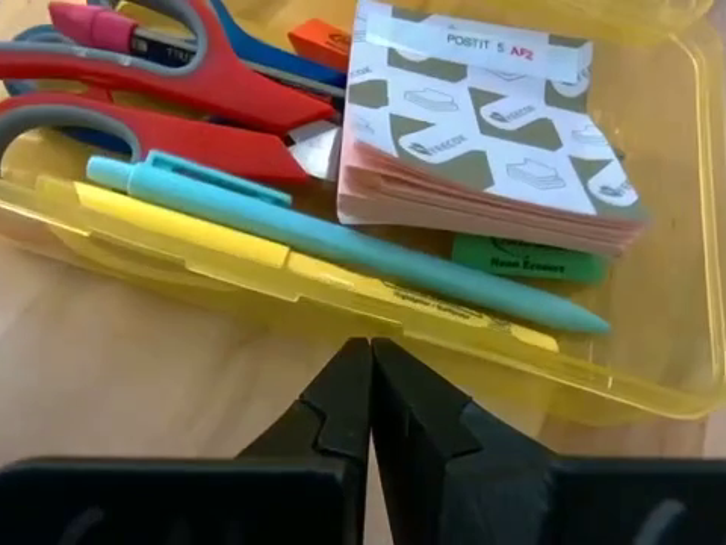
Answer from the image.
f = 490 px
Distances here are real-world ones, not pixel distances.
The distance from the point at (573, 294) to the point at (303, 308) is eighty-six millimetres.
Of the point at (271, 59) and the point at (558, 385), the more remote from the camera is the point at (271, 59).
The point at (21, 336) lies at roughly one hundred twenty millimetres from the camera.
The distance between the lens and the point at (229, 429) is one hundred twenty millimetres.
